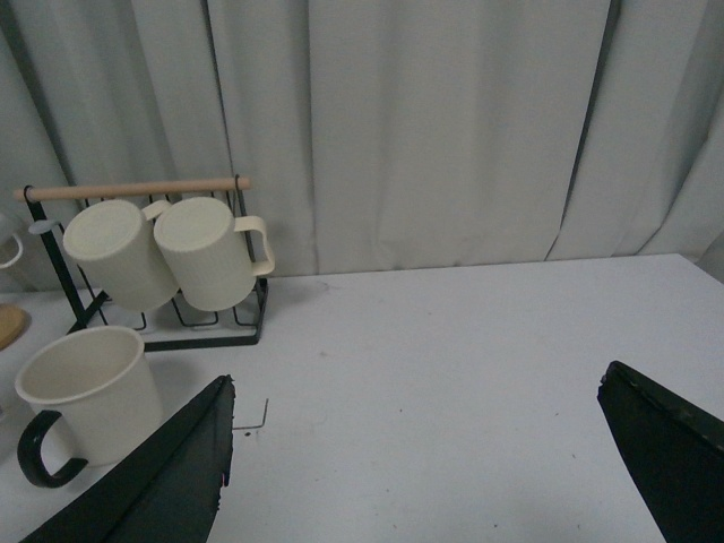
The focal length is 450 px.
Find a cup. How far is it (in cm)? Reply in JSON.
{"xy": [86, 415], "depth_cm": 33.7}
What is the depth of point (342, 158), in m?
0.53
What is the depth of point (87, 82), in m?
0.46
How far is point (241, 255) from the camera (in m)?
0.46
